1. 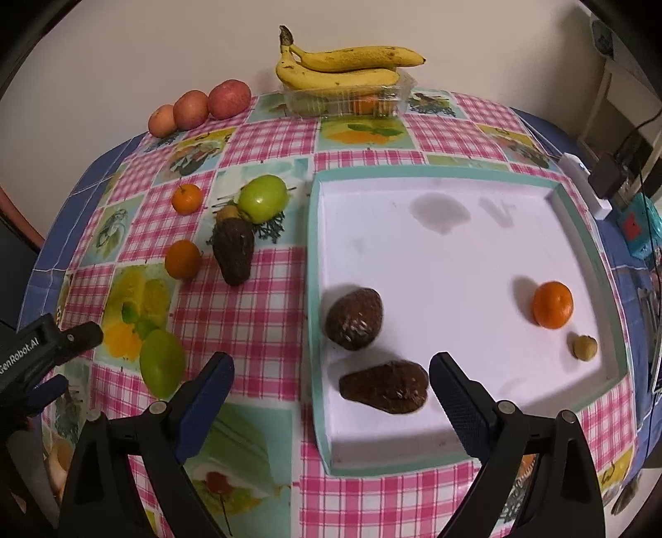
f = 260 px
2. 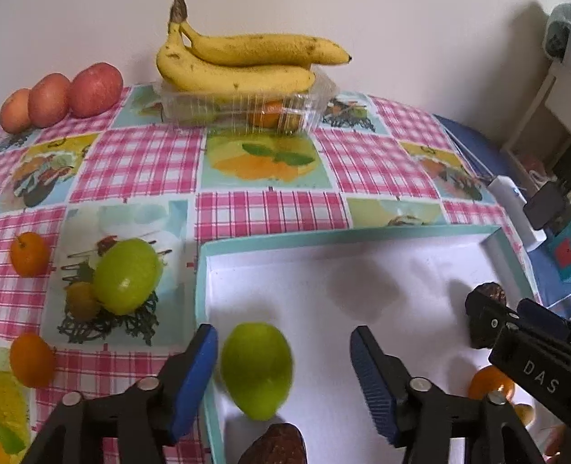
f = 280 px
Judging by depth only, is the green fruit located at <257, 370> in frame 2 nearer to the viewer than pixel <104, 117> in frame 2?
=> yes
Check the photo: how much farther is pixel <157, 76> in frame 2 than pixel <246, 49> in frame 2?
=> 3.8 inches
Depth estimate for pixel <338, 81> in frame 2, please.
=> 15.3 inches
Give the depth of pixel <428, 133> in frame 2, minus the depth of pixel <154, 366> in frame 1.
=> 9.2 inches
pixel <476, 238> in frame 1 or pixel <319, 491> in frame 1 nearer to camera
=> pixel <319, 491> in frame 1
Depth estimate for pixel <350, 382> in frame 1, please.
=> 5.6 inches
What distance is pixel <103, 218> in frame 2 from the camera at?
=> 7.5 inches
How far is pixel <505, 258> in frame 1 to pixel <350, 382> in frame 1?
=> 6.7 inches
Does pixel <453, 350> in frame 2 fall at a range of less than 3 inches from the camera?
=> no
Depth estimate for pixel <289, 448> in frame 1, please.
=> 5.7 inches
